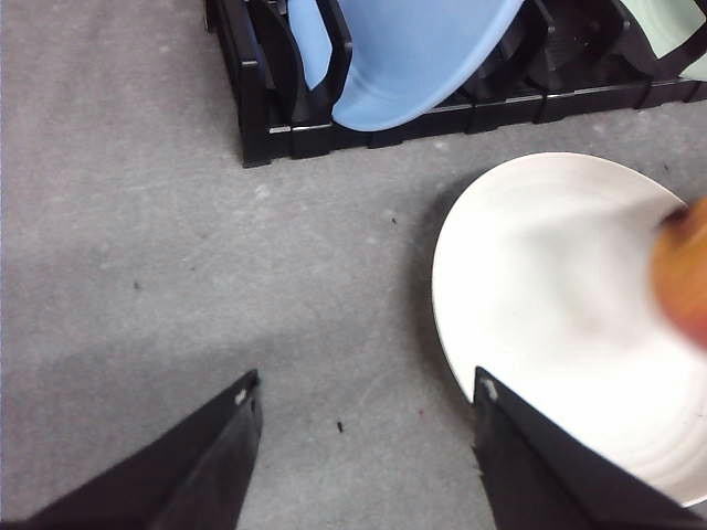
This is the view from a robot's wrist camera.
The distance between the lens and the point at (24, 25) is 0.310 metres.
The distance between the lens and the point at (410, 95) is 0.255 metres.
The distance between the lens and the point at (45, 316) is 0.244 metres.
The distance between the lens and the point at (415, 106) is 0.243 metres.
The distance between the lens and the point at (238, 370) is 0.252 metres.
